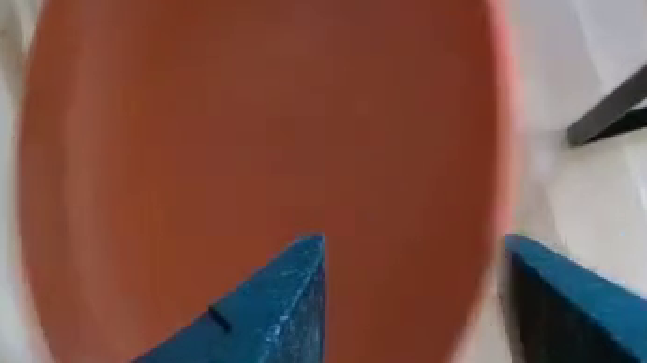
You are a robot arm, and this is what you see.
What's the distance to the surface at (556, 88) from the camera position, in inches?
Its depth is about 12.6 inches.
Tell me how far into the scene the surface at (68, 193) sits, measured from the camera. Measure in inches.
Roughly 8.8 inches.
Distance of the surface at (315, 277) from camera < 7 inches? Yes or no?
Yes
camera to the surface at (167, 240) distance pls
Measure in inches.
That's 8.2 inches.
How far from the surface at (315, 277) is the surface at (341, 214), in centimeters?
Estimated: 7.8 centimeters.
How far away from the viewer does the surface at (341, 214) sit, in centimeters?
About 16.4 centimeters from the camera.
